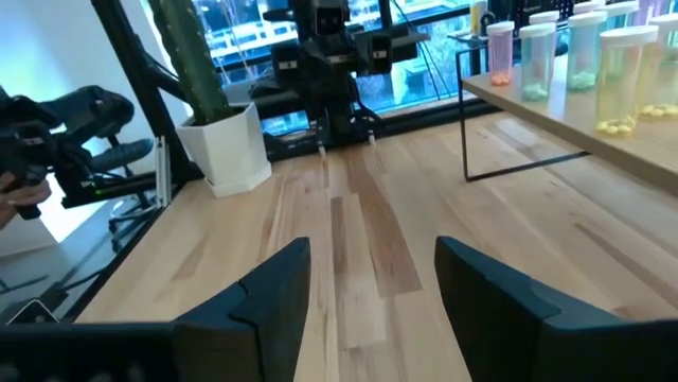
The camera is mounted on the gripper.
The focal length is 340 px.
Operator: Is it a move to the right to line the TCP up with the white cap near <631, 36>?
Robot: yes
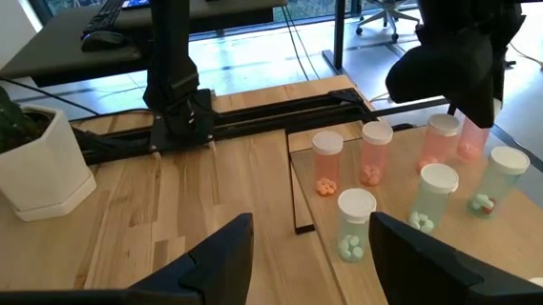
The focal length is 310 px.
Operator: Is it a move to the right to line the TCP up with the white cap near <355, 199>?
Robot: yes
